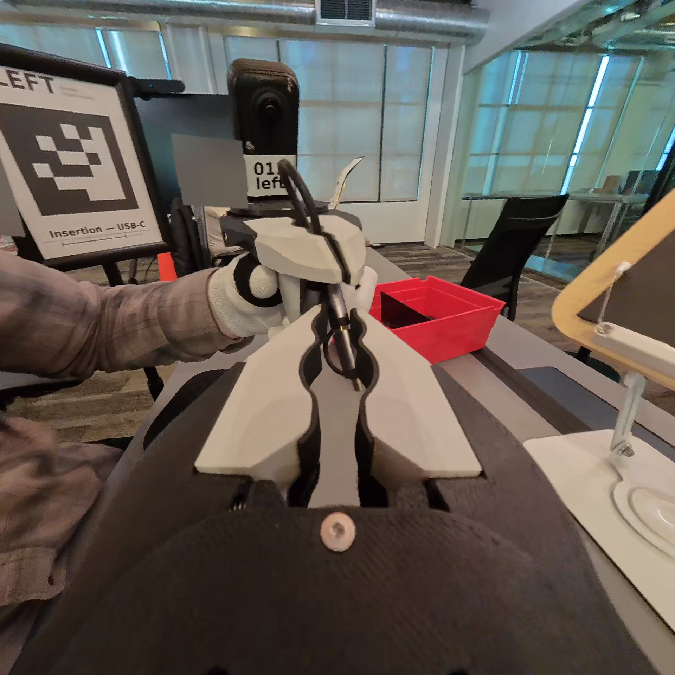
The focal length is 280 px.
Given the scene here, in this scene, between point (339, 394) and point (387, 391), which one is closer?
point (387, 391)

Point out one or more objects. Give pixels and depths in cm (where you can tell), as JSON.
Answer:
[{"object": "red bin", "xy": [438, 321], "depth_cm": 46.9}, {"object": "cable", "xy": [301, 197]}]

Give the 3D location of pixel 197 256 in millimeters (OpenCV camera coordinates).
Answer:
(-1024, -588, 2064)

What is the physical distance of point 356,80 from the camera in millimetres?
4168

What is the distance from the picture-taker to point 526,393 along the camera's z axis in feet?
1.50

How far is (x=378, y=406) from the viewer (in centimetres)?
7.9

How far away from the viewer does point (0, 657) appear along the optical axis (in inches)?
7.74

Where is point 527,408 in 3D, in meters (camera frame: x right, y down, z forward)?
(0.286, 0.107, 0.425)

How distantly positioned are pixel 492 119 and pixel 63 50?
19.643 ft

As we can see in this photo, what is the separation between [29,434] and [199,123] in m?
3.72

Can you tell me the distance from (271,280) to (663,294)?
346 millimetres

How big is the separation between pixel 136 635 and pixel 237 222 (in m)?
0.18

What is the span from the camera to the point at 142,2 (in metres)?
2.99

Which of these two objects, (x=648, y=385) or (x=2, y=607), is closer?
(x=2, y=607)

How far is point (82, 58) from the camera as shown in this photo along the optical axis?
3.57 m

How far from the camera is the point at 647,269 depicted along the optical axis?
278 millimetres

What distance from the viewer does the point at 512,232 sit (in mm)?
1100

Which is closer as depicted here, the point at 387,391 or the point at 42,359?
the point at 387,391
